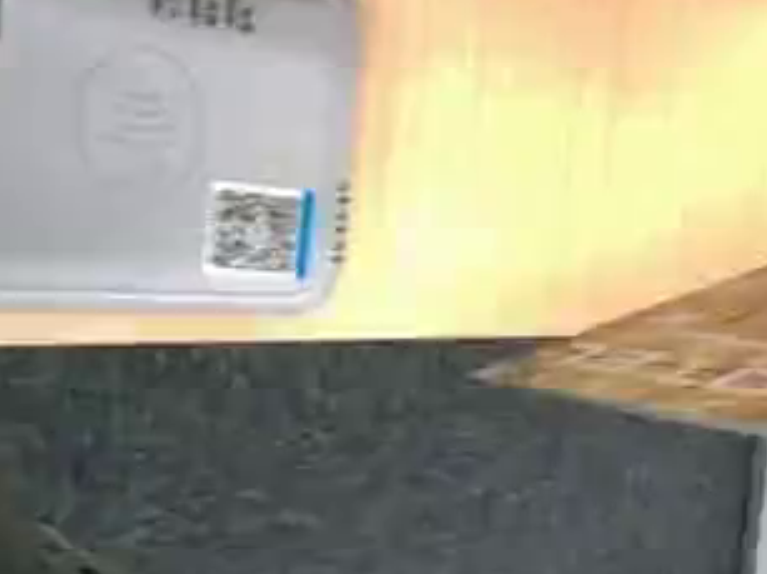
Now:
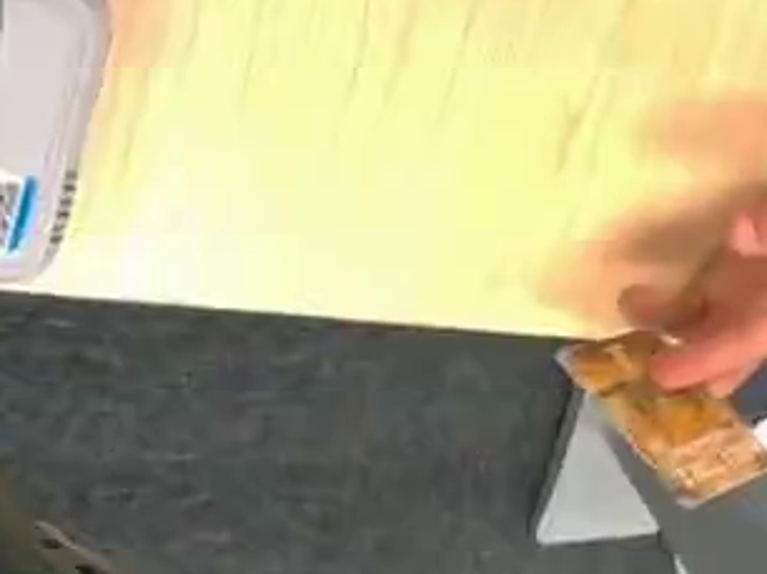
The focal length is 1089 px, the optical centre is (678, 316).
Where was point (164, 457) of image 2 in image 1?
out of view
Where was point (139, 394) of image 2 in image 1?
[336, 551]
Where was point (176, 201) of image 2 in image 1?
[434, 224]
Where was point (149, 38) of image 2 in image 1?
[386, 51]
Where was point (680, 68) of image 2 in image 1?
out of view
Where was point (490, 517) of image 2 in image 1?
out of view
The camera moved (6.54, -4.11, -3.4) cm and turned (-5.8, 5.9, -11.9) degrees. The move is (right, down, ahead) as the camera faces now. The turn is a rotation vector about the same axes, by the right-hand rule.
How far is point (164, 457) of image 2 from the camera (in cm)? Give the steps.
Match in image 1: out of view, so can't triangulate
Estimated depth ≈ 120.3 cm
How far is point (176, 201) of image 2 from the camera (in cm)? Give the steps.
Match in image 1: (434, 224)
Lens distortion: small
Without the rotation = (434, 224) rotated by (5.8, -5.9, 11.9) degrees = (346, 45)
Parallax in x = 346 − 176 = 170 px
Pixels from centre = 346 − 678 = -332 px
Depth = (focal length × move right − pixels from centre × move ahead) ÷ parallax = (1089 × 6.54 − (-332) × (-3.4)) ÷ 170 = (7122.06 − 1128.8) ÷ 170 = 5993.26 ÷ 170 = 35.3 cm
